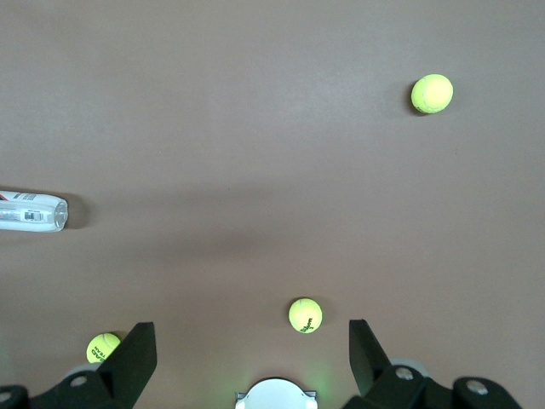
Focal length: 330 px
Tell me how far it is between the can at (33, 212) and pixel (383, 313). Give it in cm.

approximately 73.0 centimetres

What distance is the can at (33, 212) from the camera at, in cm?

approximately 61.5 centimetres

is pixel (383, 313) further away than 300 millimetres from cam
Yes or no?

yes

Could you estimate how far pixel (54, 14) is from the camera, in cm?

approximately 60.1 centimetres

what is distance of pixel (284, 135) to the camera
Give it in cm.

approximately 63.4 centimetres

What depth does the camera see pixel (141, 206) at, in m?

approximately 0.676 metres

